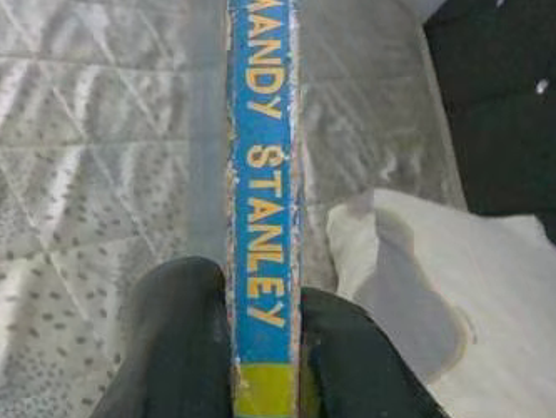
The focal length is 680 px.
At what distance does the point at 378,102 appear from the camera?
3.421 ft

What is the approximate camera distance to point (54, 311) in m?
0.46

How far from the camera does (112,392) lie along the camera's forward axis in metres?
0.07

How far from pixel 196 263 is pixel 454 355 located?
19.34 inches

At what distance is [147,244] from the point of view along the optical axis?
0.56 m

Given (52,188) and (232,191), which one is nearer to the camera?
(232,191)

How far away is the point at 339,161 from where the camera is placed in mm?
869

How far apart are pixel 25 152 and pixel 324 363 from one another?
0.51 meters

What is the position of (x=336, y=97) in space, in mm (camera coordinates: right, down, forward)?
(77, -151, 964)

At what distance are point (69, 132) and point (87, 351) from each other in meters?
0.21

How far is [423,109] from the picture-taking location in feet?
3.73

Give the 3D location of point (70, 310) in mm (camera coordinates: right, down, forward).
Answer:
(-148, 72, 470)

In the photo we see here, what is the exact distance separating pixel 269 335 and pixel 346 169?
805 mm

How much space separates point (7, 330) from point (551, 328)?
43.5 centimetres

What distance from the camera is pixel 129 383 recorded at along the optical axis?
6.6cm

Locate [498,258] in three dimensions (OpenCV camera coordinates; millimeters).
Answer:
(204, 47, 659)

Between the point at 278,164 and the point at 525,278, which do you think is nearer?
the point at 278,164

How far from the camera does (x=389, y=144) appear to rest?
986mm

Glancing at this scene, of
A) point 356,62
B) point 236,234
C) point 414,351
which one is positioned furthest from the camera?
point 356,62

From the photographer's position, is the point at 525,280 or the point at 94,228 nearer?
the point at 94,228

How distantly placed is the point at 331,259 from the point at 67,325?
1.104ft

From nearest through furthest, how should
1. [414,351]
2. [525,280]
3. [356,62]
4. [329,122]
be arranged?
[414,351] < [525,280] < [329,122] < [356,62]

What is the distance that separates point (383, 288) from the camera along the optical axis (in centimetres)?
62.2
